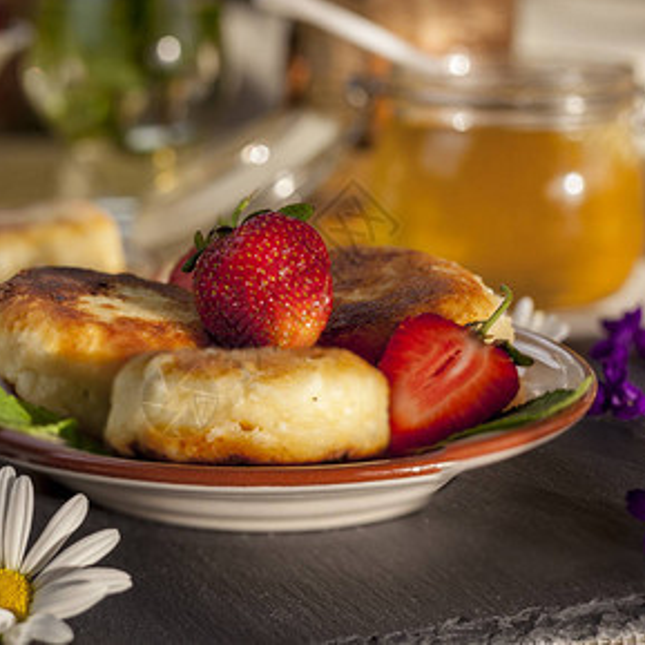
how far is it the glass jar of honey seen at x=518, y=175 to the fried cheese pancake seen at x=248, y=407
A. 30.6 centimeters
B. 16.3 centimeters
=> A
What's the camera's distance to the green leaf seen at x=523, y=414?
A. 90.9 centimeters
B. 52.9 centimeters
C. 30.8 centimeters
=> B
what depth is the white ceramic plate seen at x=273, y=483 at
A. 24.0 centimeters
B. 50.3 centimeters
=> B
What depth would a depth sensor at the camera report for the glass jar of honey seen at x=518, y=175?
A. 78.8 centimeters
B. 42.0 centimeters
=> A
